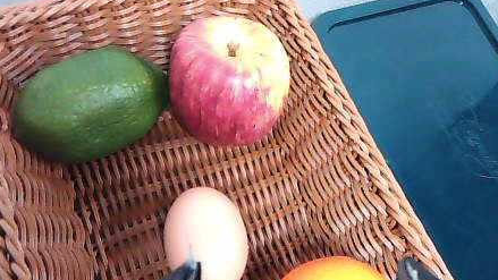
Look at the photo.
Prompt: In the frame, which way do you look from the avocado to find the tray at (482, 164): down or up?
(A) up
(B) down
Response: (B)

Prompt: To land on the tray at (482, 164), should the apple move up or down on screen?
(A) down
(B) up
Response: (A)

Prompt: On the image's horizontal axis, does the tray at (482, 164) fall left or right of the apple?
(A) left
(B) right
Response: (B)

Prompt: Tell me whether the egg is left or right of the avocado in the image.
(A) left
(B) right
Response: (B)

